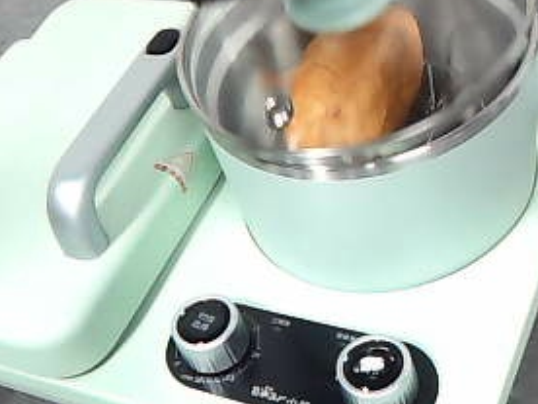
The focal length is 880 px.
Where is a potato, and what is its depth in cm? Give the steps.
Position in the image: (353, 79)
Opposite edges: (292, 109), (424, 56)
Size in the image = sqrt((424 - 292)^2 + (109 - 56)^2) = 142 px
Real size: about 6.8 cm
Depth = focal length * real size / size in the image = 880 * 6.8 / 142 = 42.1 cm
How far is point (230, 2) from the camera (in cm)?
41.6
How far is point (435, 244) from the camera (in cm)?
39.4
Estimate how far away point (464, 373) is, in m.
0.38
